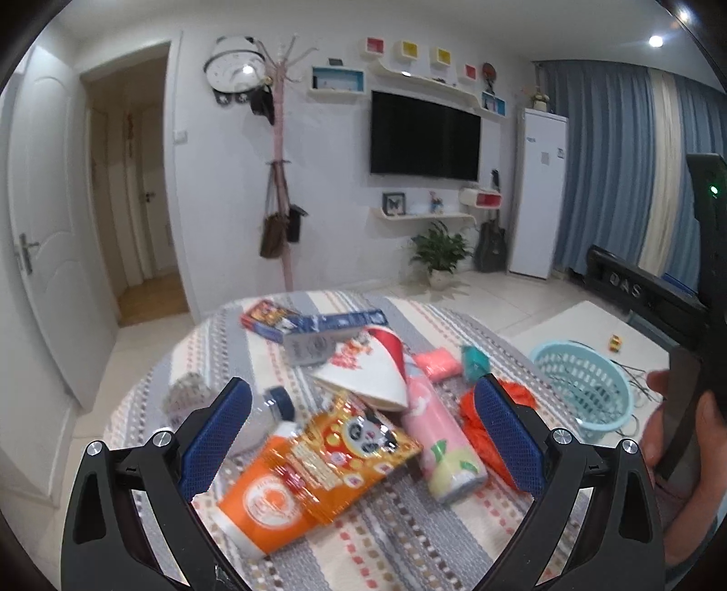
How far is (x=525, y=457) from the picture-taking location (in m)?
0.064

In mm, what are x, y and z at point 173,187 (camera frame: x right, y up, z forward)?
(-1159, 696, 1312)

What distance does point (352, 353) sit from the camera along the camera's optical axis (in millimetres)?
267

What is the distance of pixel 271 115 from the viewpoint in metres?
1.216

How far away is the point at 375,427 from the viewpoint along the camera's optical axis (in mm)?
219

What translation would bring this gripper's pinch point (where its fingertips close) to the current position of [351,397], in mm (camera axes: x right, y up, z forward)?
(-11, -50, 108)

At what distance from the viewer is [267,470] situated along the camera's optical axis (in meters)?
0.176

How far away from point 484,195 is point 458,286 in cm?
84.5

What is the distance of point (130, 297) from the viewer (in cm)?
210.6

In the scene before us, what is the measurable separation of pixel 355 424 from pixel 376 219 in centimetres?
190.8

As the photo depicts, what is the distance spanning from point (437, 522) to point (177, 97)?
2040mm

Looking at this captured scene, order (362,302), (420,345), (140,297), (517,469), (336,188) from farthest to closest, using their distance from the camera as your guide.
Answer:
(140,297), (336,188), (362,302), (420,345), (517,469)

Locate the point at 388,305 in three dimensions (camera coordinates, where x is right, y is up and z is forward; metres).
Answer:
(0.041, -0.007, 0.477)

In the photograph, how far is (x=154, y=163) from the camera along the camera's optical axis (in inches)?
84.17

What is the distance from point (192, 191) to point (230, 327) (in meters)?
1.464

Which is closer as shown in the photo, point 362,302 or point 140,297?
point 362,302

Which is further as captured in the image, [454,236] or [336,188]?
[454,236]

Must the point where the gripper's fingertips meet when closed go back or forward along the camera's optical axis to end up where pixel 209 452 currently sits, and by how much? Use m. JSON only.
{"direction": "back", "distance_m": 0.062}

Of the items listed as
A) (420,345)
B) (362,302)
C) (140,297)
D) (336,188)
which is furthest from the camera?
(140,297)

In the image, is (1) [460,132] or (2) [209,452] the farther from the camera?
(1) [460,132]

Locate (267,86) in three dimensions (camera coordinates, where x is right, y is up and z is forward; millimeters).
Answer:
(-536, 1199, 1150)

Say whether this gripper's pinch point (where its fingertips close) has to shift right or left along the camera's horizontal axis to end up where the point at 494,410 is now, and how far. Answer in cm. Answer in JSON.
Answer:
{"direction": "right", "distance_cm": 4.8}

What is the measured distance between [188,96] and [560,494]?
1.978m

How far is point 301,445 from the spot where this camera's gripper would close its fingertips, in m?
0.111

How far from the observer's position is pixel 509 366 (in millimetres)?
346

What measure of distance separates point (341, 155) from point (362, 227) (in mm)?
545

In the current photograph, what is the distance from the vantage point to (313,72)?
4.262 feet
